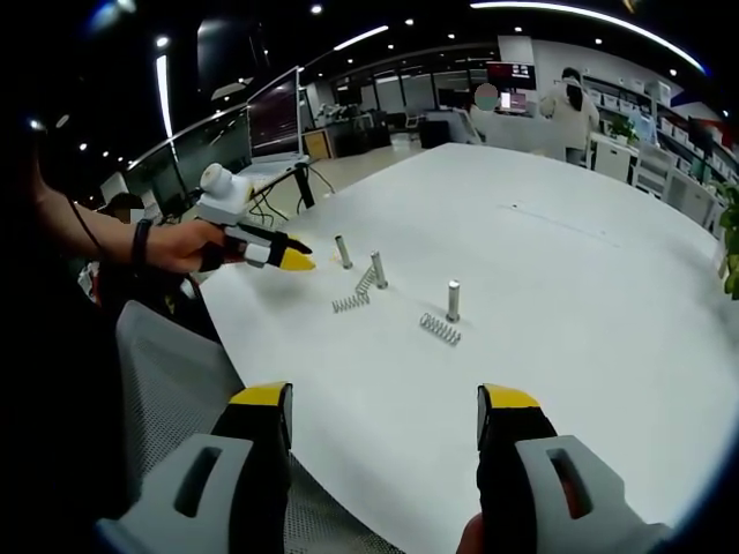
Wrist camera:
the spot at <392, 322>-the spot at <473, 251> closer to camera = spot at <392, 322>
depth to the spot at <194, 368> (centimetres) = 24.0
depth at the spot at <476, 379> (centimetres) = 22.3
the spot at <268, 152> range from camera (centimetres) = 59.5
